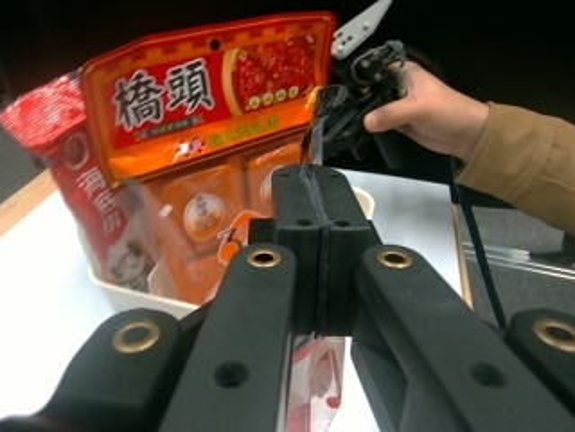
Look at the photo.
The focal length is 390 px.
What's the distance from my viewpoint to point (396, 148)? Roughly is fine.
Looks like 0.45 meters.
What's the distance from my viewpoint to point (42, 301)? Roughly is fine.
Looks like 0.37 meters.
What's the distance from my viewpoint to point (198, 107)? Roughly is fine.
Looks like 0.27 meters.
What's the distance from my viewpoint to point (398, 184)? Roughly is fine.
Looks like 0.54 meters.
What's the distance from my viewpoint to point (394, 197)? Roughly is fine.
Looks like 0.52 meters.
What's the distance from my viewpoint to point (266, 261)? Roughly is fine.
Looks like 0.08 meters.
